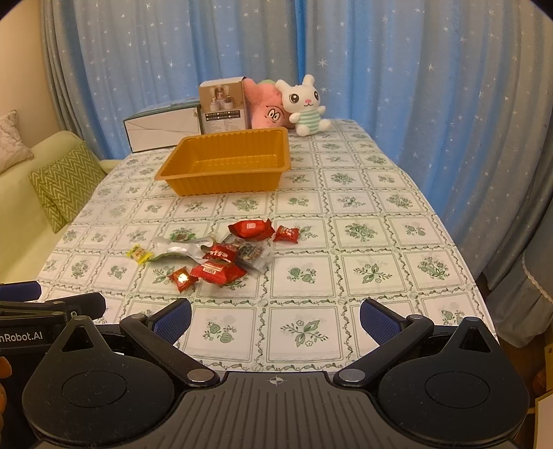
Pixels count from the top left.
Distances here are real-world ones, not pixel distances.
Q: Determine the distance from point x=82, y=137 to point x=213, y=209.
A: about 147.9 centimeters
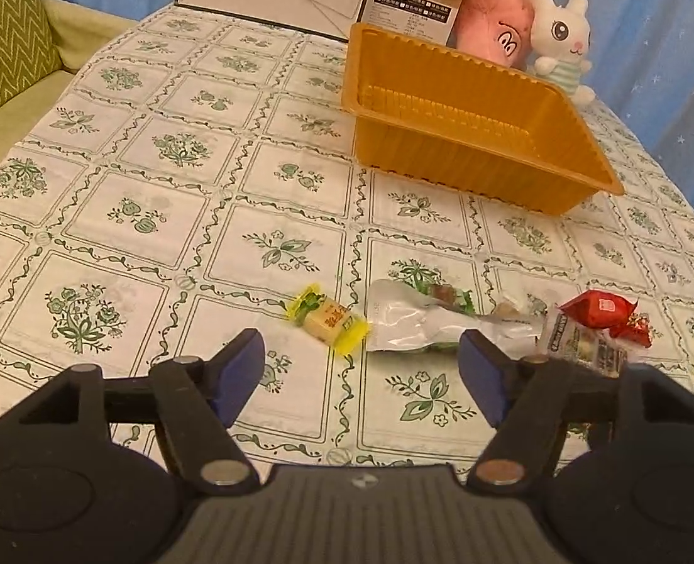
Q: Determine the distance from point x=435, y=131 to point x=134, y=70.
A: about 31.5 centimeters
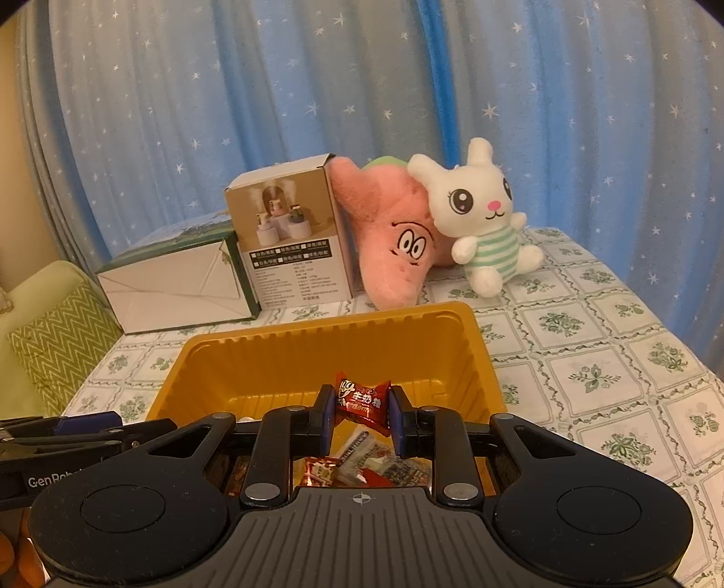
Q: Determine the distance from point x=553, y=284 to point x=306, y=330.
A: about 32.4 centimeters
